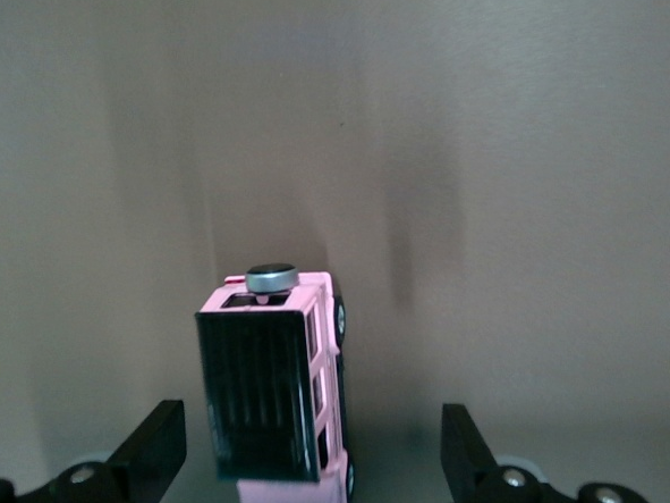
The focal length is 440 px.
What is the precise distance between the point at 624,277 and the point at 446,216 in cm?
8.1

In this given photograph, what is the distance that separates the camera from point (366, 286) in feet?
0.671

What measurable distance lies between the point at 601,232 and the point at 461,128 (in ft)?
0.244

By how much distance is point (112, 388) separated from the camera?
23.6cm

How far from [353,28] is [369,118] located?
0.039m

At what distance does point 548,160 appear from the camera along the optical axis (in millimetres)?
184

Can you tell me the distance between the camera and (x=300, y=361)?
150 mm

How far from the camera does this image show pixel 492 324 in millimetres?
198

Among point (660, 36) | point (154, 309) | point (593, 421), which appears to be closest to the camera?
point (660, 36)

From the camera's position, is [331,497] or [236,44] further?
[236,44]

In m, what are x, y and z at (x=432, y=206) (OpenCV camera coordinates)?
(0.043, -0.020, 0.194)

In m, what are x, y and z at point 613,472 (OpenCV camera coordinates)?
(0.129, 0.103, 0.198)

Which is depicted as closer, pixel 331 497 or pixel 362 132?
pixel 331 497

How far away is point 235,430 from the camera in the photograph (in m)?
0.158

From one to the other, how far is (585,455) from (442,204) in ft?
0.442

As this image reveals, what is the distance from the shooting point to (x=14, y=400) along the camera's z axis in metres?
0.247

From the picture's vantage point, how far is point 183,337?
22.4 centimetres

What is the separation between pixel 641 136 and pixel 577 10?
58 millimetres

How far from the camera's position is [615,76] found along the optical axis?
0.175 m

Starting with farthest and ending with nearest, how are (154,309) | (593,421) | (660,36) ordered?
(154,309) > (593,421) > (660,36)

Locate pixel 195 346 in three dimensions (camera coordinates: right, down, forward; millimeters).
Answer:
(-71, 48, 224)

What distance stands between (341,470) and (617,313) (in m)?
0.137

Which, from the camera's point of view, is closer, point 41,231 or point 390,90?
point 390,90
